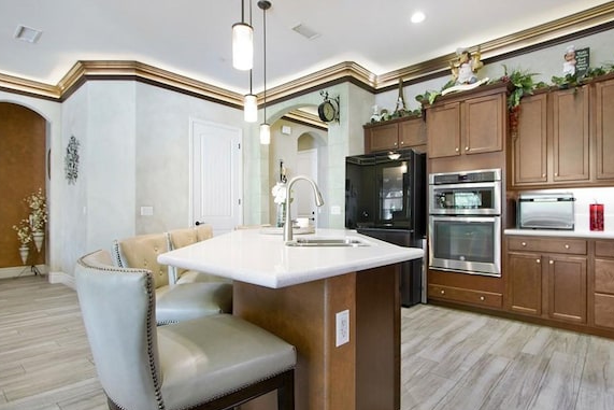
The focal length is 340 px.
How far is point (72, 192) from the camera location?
16.3 ft

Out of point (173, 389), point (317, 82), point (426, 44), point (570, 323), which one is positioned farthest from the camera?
point (317, 82)

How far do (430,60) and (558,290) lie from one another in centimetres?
302

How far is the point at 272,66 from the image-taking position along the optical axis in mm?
4654

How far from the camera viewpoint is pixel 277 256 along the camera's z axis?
129 centimetres

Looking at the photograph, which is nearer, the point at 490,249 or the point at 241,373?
the point at 241,373

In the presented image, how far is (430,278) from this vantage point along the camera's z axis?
3904 mm

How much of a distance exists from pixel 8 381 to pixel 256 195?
151 inches

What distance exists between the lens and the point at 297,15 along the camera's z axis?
347cm

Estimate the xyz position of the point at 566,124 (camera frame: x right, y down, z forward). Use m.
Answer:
(2.51, -0.78, 3.25)

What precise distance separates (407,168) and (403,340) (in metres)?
1.93

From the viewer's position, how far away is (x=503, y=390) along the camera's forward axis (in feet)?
6.75

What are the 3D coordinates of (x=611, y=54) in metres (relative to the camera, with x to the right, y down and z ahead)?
(2.94, -1.45, 3.24)

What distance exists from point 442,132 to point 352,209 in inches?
55.6

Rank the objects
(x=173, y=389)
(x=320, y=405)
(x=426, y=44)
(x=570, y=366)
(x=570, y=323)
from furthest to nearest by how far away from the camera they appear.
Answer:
(x=426, y=44) → (x=570, y=323) → (x=570, y=366) → (x=320, y=405) → (x=173, y=389)

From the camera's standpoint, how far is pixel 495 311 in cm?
348

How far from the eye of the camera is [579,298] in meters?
2.99

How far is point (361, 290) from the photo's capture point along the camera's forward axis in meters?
1.37

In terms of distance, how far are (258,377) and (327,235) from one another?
4.68ft

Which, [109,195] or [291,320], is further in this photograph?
[109,195]

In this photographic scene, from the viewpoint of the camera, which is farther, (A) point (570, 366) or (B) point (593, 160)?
(B) point (593, 160)

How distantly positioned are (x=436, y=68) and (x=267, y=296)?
4.05m

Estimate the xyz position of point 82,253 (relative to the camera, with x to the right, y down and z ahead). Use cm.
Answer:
(-298, 65, 462)
